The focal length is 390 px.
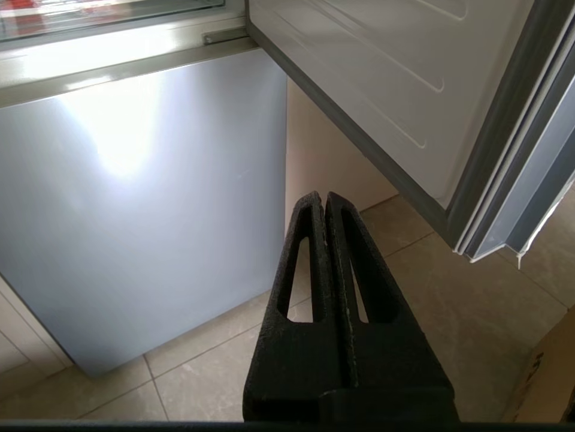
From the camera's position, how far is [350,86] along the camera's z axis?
0.460m

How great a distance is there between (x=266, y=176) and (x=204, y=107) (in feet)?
0.824

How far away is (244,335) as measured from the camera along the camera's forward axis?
117.8cm

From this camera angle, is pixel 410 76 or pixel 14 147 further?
pixel 14 147

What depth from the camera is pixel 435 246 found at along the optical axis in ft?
4.675

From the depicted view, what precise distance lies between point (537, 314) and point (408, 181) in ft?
3.727

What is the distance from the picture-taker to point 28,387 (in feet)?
3.466

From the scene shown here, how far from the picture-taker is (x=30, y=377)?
104.0cm

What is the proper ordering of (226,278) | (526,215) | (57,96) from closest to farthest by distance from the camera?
(526,215)
(57,96)
(226,278)

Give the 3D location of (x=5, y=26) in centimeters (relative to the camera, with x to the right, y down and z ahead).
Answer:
(-42.6, -28.5, 58.4)

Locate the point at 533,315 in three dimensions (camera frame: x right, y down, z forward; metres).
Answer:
(0.792, 0.322, 1.229)

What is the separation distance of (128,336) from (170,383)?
0.606 feet

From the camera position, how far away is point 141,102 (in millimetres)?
659

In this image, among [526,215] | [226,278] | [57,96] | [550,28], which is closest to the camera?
[550,28]

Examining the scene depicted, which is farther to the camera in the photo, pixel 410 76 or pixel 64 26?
pixel 64 26

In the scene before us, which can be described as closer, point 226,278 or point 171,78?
point 171,78

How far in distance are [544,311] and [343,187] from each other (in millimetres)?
767

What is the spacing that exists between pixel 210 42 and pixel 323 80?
31.8 centimetres

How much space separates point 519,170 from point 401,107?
0.435 ft

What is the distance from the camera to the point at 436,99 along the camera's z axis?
0.335 m

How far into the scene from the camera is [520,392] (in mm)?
998

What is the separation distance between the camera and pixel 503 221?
342mm

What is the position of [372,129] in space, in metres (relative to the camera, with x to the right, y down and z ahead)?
(0.097, -0.098, 0.440)
